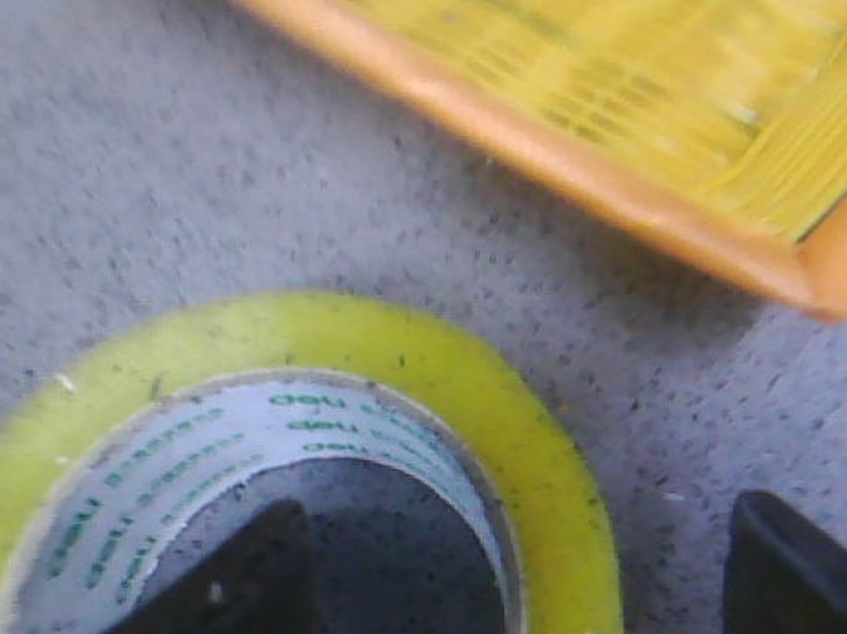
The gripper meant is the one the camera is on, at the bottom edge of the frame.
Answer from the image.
Prompt: I need to know whether the tape is less than 3.4 centimetres from the hand's fingertips. Return JSON.
Response: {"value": false}

